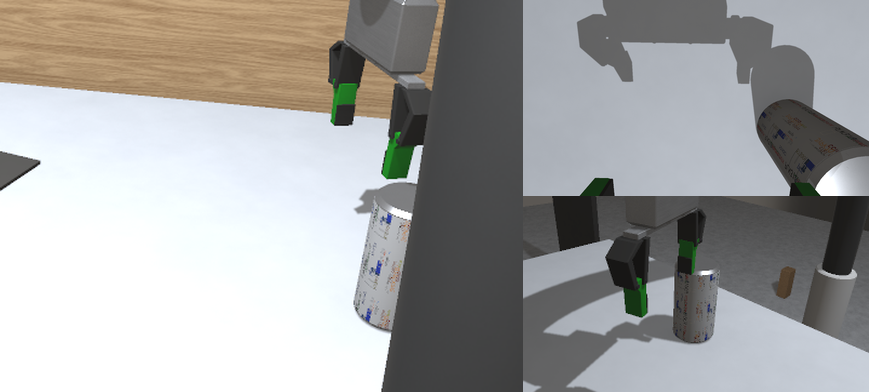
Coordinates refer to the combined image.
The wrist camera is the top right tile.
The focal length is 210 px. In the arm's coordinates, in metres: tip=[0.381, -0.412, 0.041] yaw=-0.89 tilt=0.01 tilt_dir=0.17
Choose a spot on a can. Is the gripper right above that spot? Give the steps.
Can: at (814, 149)
Going straight down, the gripper lands at: (699, 123)
Error right in the image ≈ 0.077 m
Error up in the image ≈ 0.024 m (measured parallel to the ground, though from here the point appears below the landing spot)
Image right, in the arm's axes = (cos(yaw), sin(yaw)) = (cos(-0.89), sin(-0.89)) = (0.629, -0.777)
Image up, in the arm's axes = (-sin(yaw), cos(yaw)) = (0.777, 0.629)
Move = error right × image right + error up × image up = 0.077 × (0.629, -0.777) + 0.024 × (0.777, 0.629) = (0.067, -0.045) m
New position = tip + move = (0.381, -0.412) + (0.067, -0.045) = (0.448, -0.457) m
Distance to move = √(0.067² + (-0.045)²) = 0.081 m
Lined up (within 0.02 m)? 0.081 ≥ 0.02, so no
